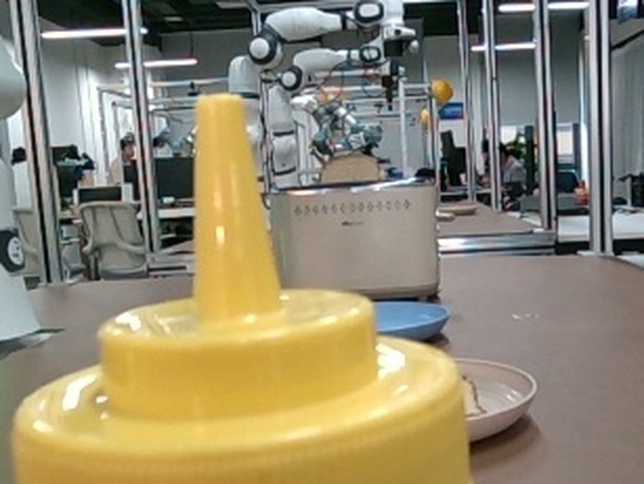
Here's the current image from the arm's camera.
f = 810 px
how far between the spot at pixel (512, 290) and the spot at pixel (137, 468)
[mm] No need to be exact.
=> 1212 mm
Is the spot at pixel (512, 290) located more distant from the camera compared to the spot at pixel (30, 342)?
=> Yes
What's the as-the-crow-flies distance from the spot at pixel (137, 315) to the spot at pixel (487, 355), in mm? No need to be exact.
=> 762 mm
